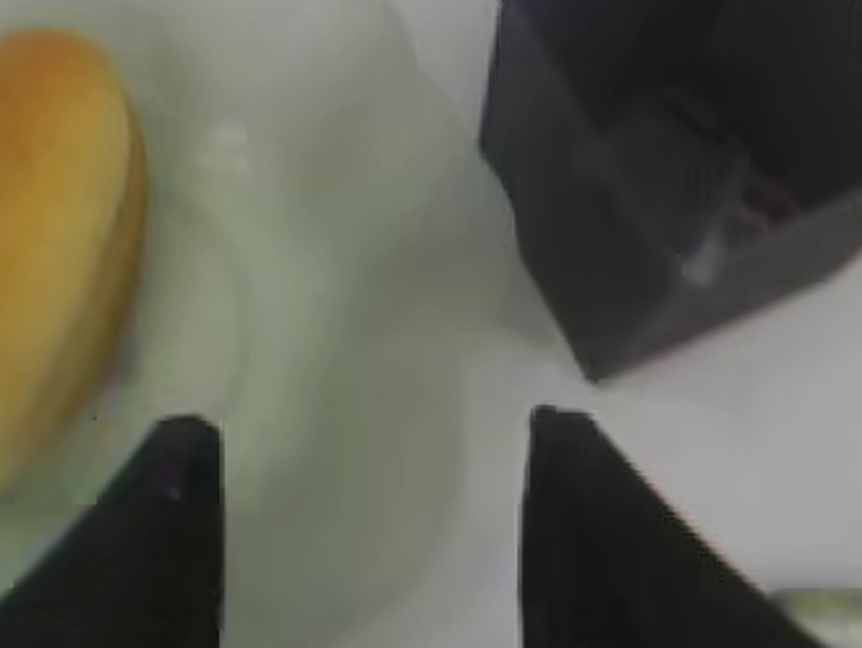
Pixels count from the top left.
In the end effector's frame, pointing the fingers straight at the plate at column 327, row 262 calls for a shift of 0.9 cm to the left and 7.1 cm down.
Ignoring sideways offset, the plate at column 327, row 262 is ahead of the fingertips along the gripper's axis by 20.4 cm.
